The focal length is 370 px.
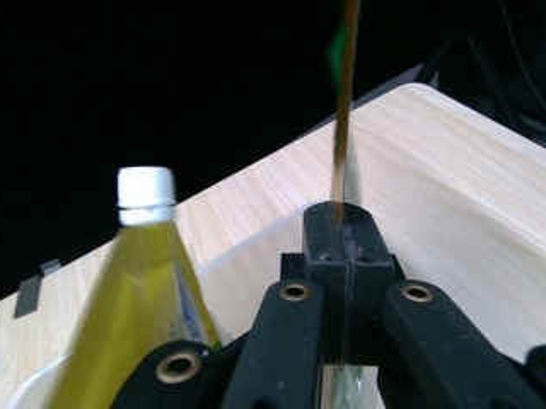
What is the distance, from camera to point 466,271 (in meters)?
0.290

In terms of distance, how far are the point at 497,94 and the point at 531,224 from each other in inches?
43.60

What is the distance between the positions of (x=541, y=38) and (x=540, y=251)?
1.069m

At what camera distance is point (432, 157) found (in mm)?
381

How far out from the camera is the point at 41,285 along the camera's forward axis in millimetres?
402

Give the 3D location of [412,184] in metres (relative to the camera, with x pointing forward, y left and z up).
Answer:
(0.365, -0.140, 0.020)

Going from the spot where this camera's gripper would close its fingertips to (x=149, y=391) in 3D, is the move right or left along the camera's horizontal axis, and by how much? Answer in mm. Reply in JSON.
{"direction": "left", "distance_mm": 34}

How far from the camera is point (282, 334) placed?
0.198 feet

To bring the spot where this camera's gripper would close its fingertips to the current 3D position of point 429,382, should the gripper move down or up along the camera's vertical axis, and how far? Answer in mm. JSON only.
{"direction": "down", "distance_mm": 19}

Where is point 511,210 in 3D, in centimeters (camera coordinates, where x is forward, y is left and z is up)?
(31.6, -21.2, -0.5)

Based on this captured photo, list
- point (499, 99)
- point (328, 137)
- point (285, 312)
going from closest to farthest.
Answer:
point (285, 312), point (328, 137), point (499, 99)

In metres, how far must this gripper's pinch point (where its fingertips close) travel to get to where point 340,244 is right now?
0.025

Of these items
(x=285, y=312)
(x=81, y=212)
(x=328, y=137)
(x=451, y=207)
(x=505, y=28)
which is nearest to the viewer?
(x=285, y=312)

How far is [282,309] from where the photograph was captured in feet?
0.219

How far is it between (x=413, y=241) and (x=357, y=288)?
0.267 m

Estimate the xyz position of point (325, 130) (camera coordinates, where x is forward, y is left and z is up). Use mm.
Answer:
(455, -65, 92)

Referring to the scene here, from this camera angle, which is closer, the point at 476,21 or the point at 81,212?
the point at 81,212

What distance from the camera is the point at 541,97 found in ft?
3.683

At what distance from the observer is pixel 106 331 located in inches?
4.23

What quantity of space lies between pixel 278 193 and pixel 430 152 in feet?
0.553

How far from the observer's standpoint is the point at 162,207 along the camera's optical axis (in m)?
0.146

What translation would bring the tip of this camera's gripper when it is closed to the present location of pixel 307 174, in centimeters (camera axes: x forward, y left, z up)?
(30.0, -2.3, 4.0)

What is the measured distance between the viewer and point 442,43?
3.948 ft

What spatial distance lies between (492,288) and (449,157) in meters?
0.152

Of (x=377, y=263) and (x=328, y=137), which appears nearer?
(x=377, y=263)

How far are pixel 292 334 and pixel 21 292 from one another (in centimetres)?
43.5

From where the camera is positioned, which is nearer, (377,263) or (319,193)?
(377,263)
